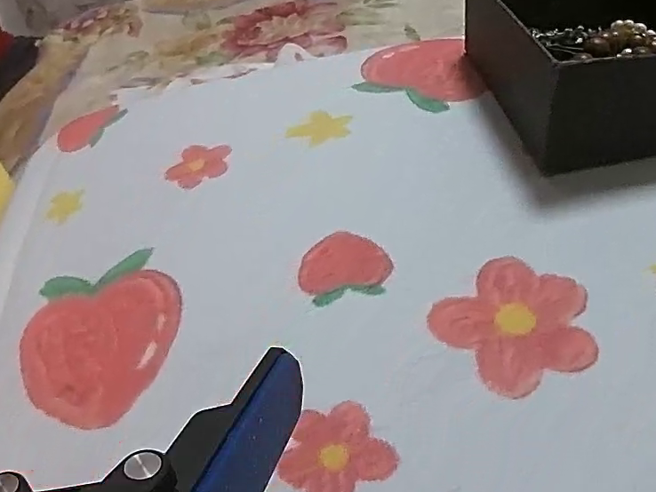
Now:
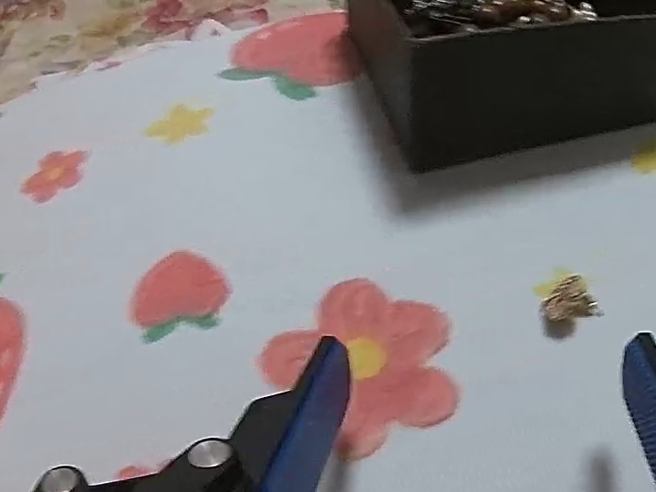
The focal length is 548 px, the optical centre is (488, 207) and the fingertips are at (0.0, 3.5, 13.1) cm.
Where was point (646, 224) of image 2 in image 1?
out of view
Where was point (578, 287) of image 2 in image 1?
out of view
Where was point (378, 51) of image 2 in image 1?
[504, 73]
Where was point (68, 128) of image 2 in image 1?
[204, 126]
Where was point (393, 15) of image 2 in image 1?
[531, 43]
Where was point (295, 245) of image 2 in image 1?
[448, 230]
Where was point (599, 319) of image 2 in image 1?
out of view
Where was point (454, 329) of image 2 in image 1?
[589, 298]
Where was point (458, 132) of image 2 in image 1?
[580, 143]
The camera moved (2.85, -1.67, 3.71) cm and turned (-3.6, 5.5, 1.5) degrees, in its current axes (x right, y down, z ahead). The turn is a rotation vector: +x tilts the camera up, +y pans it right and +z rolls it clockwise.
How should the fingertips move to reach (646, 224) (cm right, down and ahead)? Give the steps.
In image 1: out of view, so can't triangulate
Depth by eye ≈ 19.7 cm
Right of the camera ≈ 5.9 cm
Down from the camera ≈ 0.6 cm
From the fingertips = (right, down, depth) - fingertips = (5.9, 0.6, 19.7) - (0.0, 3.5, 13.1) = (5.9, -2.9, 6.6) cm
Would the fingertips close on that exact spot? no
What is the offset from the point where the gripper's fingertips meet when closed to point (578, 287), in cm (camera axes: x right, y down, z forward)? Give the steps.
In image 1: out of view, so can't triangulate
Depth by eye ≈ 17.2 cm
Right of the camera = (x - centre x) × depth / focal length = (578 - 488) × 17.2 / 548 = 2.8 cm
Down from the camera = (y - centre y) × depth / focal length = (287 - 207) × 17.2 / 548 = 2.5 cm
From the fingertips = (right, down, depth) - fingertips = (2.8, 2.5, 17.2) - (0.0, 3.5, 13.1) = (2.8, -1.0, 4.1) cm
Would the fingertips close on that exact spot? no
